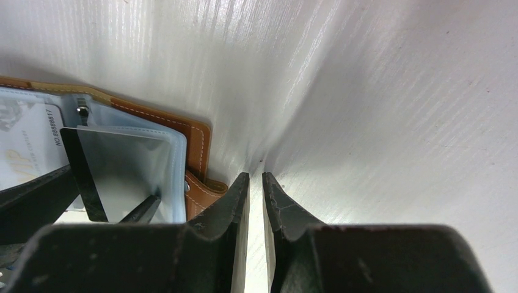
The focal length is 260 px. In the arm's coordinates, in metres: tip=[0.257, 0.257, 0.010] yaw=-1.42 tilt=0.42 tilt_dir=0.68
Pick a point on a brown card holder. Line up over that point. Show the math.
Brown card holder: at (207, 189)
Going straight down, the gripper lands at: (256, 173)
Gap right in the picture ≈ -0.029 m
Gap up in the picture ≈ -0.013 m
Picture right, in the arm's axes = (cos(yaw), sin(yaw)) = (cos(-1.42), sin(-1.42)) = (0.150, -0.989)
Picture up, in the arm's axes = (-sin(yaw), cos(yaw)) = (0.989, 0.150)
Move = gap right * picture right + gap up * picture up = -0.029 * (0.150, -0.989) + (-0.013) * (0.989, 0.150) = (-0.017, 0.027) m
Target = tip + move = (0.257, 0.257) + (-0.017, 0.027) = (0.240, 0.284) m
Distance to move = sqrt((-0.017)^2 + 0.027^2) = 0.032 m
Lined up already (within 0.02 m)? 0.032 >= 0.02, so no
